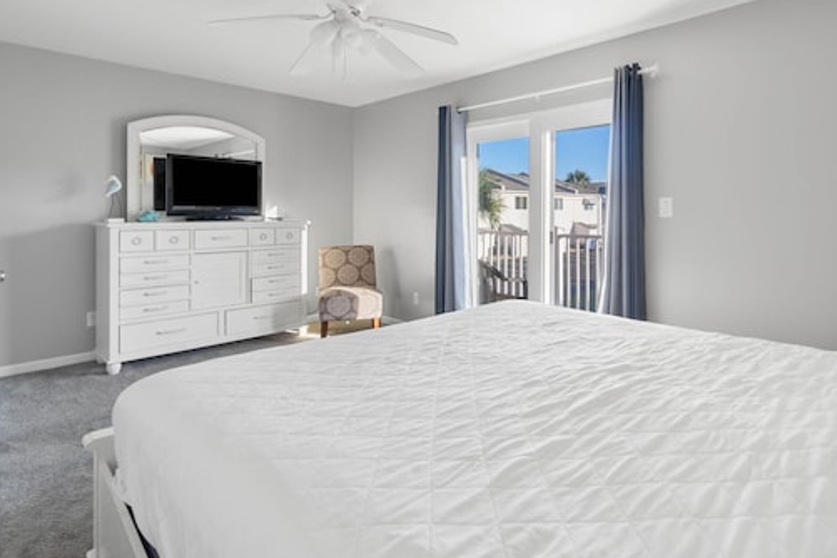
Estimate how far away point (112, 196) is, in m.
4.11
